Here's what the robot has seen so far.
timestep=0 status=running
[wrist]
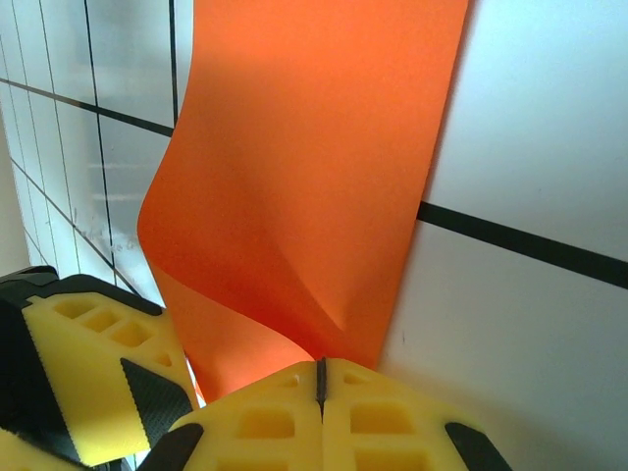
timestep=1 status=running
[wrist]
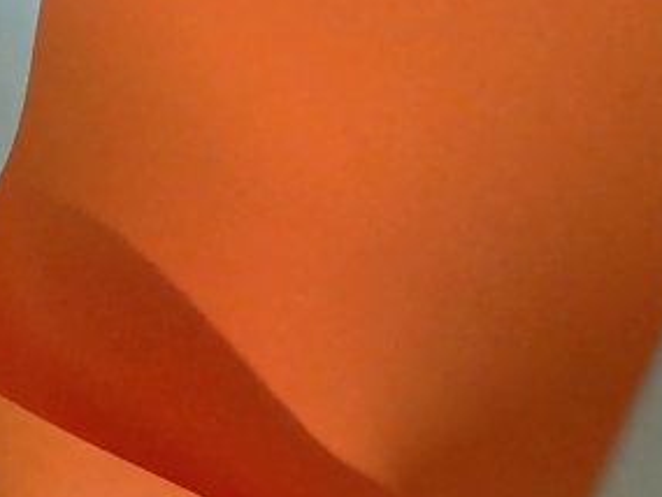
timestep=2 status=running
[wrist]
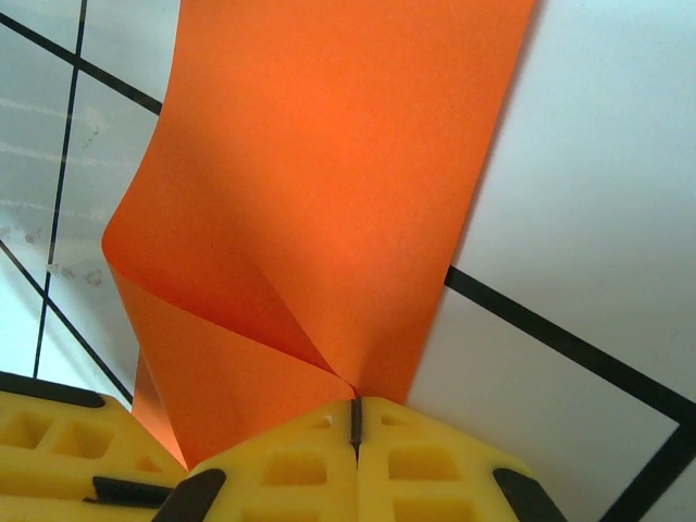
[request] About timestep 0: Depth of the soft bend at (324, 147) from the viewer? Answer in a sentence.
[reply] The camera depth at the soft bend at (324, 147) is 9.2 cm.
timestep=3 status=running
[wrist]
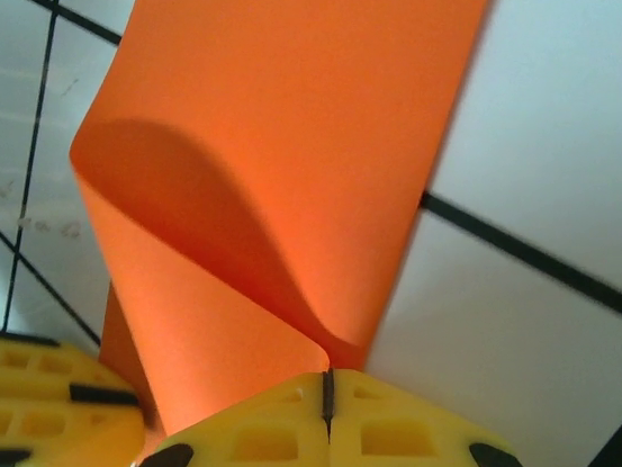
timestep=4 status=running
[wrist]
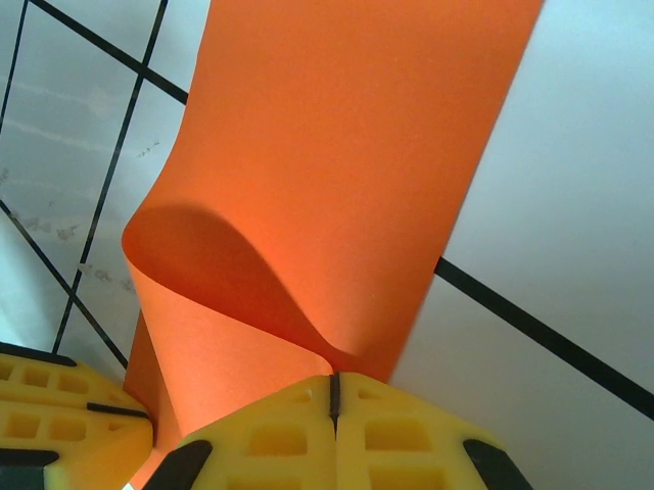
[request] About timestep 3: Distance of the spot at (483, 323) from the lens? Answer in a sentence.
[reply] The depth of the spot at (483, 323) is 8.6 cm.
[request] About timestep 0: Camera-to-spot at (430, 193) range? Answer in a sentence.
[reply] The spot at (430, 193) has a depth from the camera of 7.7 cm.
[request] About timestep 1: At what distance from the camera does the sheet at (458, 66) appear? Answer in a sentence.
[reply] The photo places the sheet at (458, 66) at a depth of 9.6 cm.
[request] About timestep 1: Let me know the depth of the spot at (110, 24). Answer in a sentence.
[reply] The spot at (110, 24) appears at a camera distance of 12.2 cm.
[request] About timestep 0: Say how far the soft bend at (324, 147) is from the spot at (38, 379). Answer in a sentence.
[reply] From the soft bend at (324, 147) to the spot at (38, 379) it is 11.7 cm.
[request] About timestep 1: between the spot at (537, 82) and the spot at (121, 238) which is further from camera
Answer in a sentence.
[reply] When the spot at (537, 82) and the spot at (121, 238) are compared by camera distance, the farther is the spot at (121, 238).
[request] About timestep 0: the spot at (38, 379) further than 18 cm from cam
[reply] Nope
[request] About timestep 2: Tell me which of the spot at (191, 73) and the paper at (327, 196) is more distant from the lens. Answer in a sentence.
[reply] Between the paper at (327, 196) and the spot at (191, 73), the one that lies farther from the camera is the spot at (191, 73).
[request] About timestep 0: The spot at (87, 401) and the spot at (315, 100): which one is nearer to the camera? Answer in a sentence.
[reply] Between the spot at (87, 401) and the spot at (315, 100), the one more in the foreground is the spot at (315, 100).
